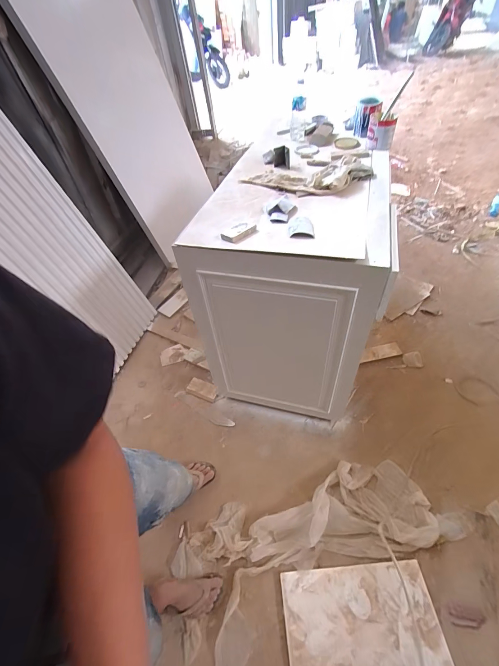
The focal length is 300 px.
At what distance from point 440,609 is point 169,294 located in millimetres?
2080

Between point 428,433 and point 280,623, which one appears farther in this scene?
point 428,433

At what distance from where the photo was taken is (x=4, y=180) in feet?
4.973

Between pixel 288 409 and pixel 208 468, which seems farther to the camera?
pixel 288 409

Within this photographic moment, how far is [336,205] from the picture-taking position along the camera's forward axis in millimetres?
990

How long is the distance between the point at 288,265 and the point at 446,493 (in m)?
1.103

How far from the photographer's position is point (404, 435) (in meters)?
1.335

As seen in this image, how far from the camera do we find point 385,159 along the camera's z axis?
3.731 ft

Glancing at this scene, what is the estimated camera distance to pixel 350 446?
1.320 m

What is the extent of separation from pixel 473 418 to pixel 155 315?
1.890 metres

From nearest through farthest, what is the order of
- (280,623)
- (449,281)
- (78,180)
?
(280,623)
(449,281)
(78,180)

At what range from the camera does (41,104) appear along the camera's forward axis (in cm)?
203.0

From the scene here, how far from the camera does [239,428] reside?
4.752 ft

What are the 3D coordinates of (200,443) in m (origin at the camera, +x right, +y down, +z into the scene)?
(-0.232, 0.522, 1.435)

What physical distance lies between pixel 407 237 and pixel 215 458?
207.1cm

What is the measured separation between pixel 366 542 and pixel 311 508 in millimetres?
216

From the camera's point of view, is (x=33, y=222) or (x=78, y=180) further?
(x=78, y=180)

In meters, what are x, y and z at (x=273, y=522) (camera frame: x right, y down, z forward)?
(0.086, 0.693, 1.106)

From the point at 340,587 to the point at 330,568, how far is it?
2.14 inches

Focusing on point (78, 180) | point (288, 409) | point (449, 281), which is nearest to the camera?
point (288, 409)

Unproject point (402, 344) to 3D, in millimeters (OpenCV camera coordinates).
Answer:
(833, 62, 1645)

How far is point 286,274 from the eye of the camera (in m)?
0.844

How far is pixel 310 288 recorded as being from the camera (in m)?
0.857
